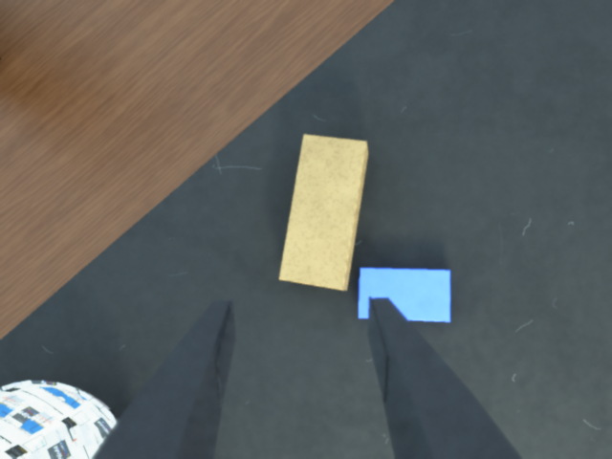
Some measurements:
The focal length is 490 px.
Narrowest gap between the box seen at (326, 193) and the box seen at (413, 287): 8 mm
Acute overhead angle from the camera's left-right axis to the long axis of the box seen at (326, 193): 80°
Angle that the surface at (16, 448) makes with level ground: 42°
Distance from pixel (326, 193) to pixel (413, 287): 104 mm
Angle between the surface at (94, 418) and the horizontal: 43°
